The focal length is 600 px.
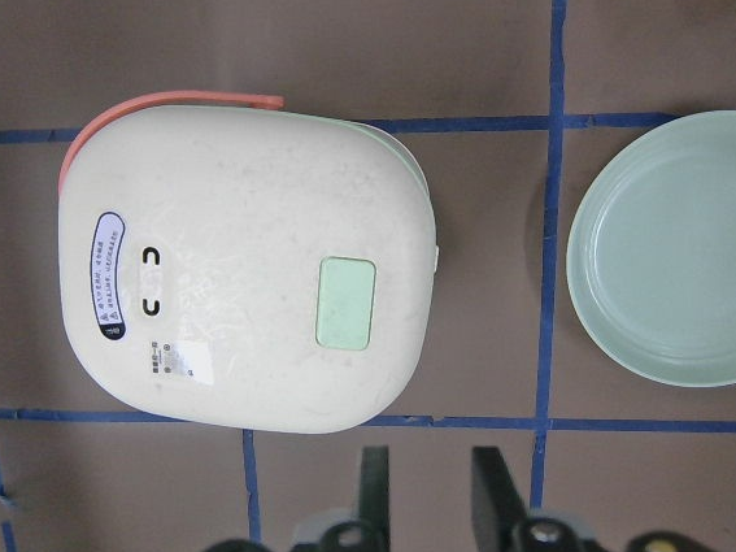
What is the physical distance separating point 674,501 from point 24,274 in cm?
57.0

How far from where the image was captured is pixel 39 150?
0.476m

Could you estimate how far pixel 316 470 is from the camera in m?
0.522

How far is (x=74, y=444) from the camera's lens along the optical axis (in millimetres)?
544

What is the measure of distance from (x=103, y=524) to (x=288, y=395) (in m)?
0.375

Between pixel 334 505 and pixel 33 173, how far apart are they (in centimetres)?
37.1

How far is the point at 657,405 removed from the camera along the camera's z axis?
0.470m

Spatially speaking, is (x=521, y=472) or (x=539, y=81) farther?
(x=521, y=472)

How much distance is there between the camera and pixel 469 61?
0.419 meters

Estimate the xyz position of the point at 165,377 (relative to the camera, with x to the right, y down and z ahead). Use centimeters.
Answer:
(-10.0, 5.0, 30.2)

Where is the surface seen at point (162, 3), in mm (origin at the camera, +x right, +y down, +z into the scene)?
(-148, -198, 435)

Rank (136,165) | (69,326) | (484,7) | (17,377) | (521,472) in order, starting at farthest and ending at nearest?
(17,377), (521,472), (484,7), (69,326), (136,165)

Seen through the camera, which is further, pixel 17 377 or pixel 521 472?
pixel 17 377

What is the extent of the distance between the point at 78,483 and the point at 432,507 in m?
0.320

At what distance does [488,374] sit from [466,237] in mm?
114

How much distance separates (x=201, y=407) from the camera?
0.308 metres

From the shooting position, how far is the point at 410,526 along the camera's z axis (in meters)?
0.526

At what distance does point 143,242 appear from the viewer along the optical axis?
28.5cm

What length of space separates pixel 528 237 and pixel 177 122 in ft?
0.891

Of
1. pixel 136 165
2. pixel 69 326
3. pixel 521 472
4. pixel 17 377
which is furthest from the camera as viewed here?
pixel 17 377

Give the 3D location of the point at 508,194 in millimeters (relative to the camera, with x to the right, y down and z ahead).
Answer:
(104, -61, 441)

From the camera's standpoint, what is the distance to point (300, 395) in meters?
0.298

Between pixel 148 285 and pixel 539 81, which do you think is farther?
pixel 539 81
